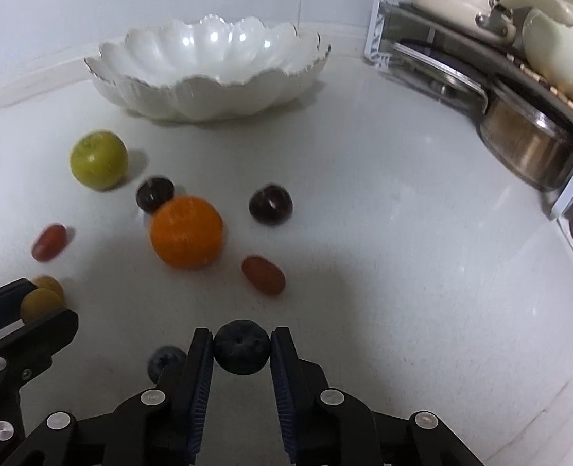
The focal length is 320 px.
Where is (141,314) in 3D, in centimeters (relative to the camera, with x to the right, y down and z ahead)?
(-8.4, 4.7, 16.7)

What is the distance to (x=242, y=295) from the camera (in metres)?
0.185

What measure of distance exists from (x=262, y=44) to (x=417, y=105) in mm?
238

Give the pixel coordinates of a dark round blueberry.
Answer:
[241,347]

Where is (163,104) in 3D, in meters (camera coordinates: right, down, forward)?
(-0.106, -0.117, 0.253)

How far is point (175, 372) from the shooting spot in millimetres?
86

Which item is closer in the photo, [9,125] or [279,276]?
[279,276]

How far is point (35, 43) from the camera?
1.034 feet

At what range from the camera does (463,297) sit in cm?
20.3

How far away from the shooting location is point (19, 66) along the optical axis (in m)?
0.326

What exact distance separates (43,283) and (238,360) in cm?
13.3

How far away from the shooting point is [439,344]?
0.177 meters

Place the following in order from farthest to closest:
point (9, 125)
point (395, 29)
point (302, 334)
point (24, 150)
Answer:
point (395, 29)
point (9, 125)
point (24, 150)
point (302, 334)

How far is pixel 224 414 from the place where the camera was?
5.42 inches

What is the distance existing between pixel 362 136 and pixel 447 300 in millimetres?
194

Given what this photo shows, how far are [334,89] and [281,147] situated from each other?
0.580ft

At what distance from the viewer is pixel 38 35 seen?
30.9cm

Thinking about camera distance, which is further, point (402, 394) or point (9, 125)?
point (9, 125)
